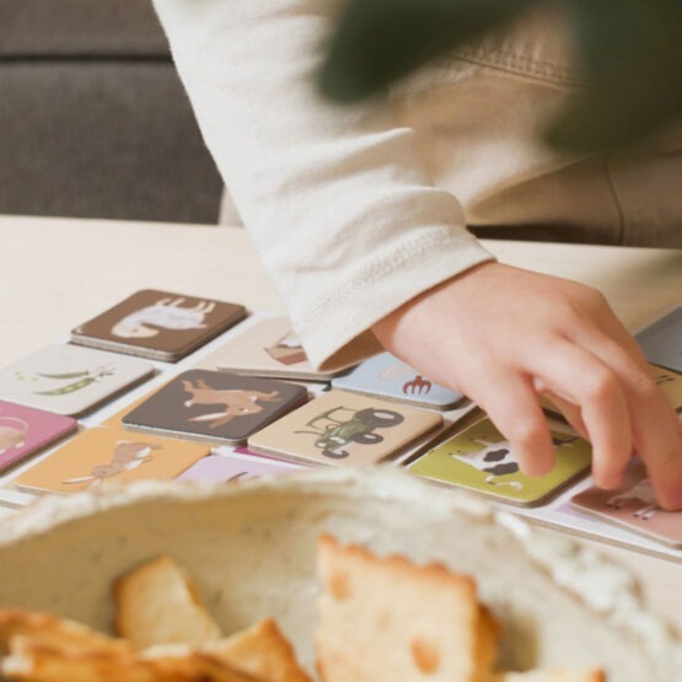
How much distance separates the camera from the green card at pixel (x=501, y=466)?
Roughly 23.0 in from the viewpoint.

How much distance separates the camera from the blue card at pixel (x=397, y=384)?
Roughly 25.5 in from the viewpoint.

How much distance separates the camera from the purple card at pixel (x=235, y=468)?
Roughly 23.6 in from the viewpoint.

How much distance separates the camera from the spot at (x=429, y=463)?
Roughly 23.2 in from the viewpoint.

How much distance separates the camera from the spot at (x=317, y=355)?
Roughly 25.1 in from the viewpoint.

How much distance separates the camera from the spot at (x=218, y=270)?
Roughly 30.6 in from the viewpoint.

